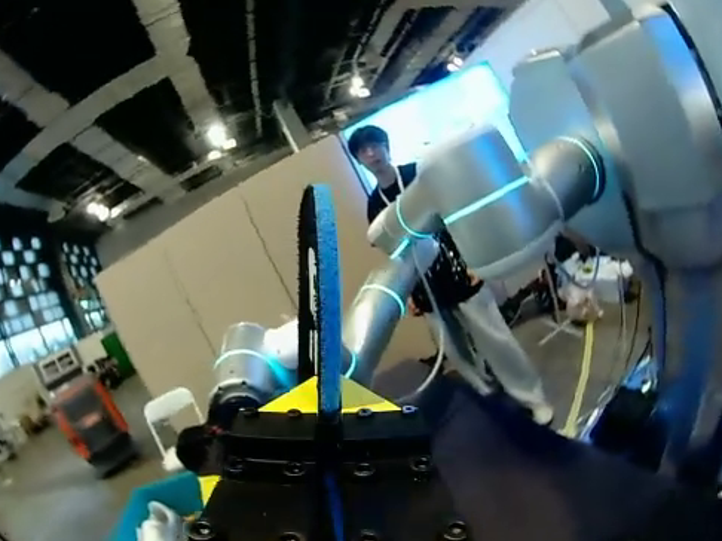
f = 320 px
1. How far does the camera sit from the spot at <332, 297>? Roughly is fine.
0.1 m.
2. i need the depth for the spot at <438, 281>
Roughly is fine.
1.4 m.
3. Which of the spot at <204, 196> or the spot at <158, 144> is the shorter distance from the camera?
The spot at <158, 144>.
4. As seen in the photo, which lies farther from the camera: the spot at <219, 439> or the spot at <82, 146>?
The spot at <82, 146>.
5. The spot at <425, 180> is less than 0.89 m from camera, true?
Yes.
